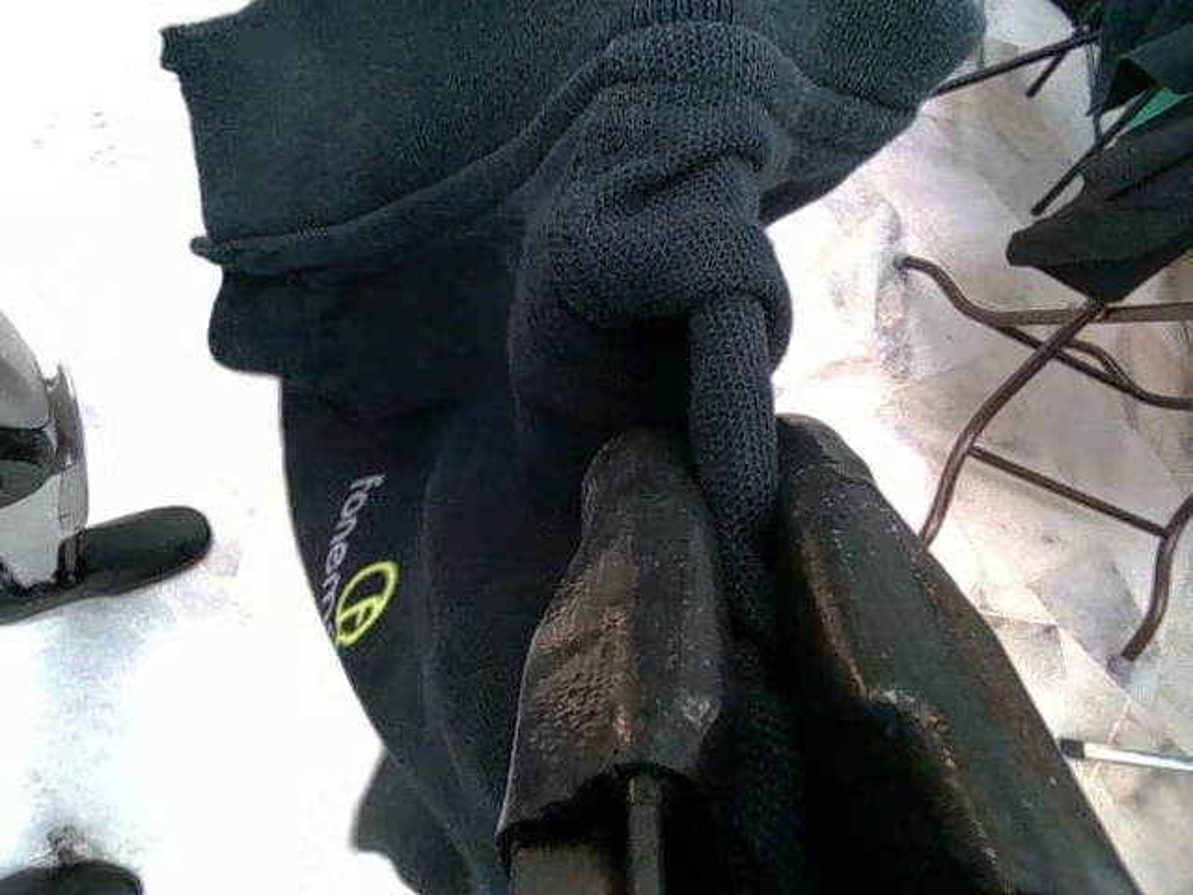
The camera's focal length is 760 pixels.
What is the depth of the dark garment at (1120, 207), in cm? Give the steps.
Physical span ≈ 10.3 cm
Edges: (1086, 162), (1163, 265)
Apparent span = √((1163 - 1086)² + (265 - 162)²) = 129 px
Depth = focal length × physical span / apparent span = 760 × 10.3 / 129 = 60.7 cm
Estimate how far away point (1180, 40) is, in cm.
55.5
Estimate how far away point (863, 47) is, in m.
0.102
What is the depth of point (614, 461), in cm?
7.7
